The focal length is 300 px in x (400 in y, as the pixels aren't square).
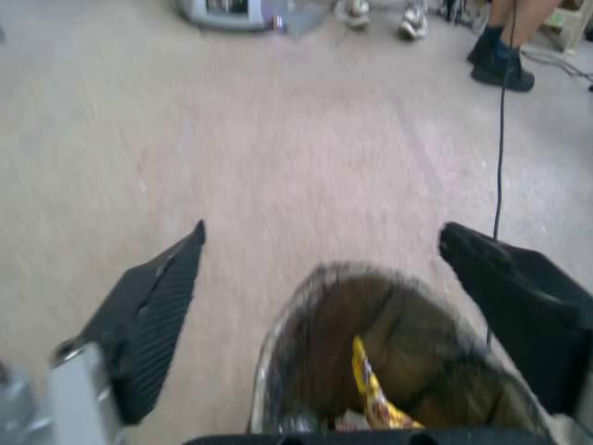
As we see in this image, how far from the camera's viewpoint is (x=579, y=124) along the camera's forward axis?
1.126 meters

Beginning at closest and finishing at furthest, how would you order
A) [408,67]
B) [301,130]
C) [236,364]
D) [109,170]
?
[236,364] < [109,170] < [301,130] < [408,67]

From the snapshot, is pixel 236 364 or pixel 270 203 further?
pixel 270 203

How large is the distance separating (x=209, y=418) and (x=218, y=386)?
0.132ft

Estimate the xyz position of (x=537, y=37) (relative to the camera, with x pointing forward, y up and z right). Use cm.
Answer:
(158.0, 75.8, 128.0)

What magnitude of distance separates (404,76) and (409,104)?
0.161 metres

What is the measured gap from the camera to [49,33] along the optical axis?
1035 millimetres

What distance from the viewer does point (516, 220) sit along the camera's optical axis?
0.797m

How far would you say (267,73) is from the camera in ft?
3.481

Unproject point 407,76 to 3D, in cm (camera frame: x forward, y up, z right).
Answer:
(117.6, 44.3, 43.7)

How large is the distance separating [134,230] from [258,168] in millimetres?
315

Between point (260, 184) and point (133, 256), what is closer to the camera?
point (133, 256)

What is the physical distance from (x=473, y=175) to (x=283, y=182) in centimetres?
57.0

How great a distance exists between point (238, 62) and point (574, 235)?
1095 mm

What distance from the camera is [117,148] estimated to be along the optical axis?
0.783 meters

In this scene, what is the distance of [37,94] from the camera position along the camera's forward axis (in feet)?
2.824

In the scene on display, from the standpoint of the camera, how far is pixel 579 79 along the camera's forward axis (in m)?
1.353

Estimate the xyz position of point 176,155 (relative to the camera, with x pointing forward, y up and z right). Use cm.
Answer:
(79.5, 14.3, -31.6)

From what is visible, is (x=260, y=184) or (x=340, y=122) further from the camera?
(x=340, y=122)

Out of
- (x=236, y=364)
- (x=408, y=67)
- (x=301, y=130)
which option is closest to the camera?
(x=236, y=364)

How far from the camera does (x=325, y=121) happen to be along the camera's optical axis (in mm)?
948

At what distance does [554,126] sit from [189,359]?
1.350 metres

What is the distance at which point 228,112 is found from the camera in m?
0.919
